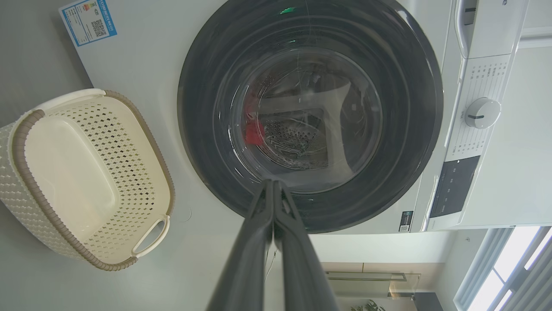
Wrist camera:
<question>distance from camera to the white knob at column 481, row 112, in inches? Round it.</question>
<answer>13 inches, roughly.</answer>
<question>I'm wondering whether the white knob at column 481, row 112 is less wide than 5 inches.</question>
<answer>Yes</answer>
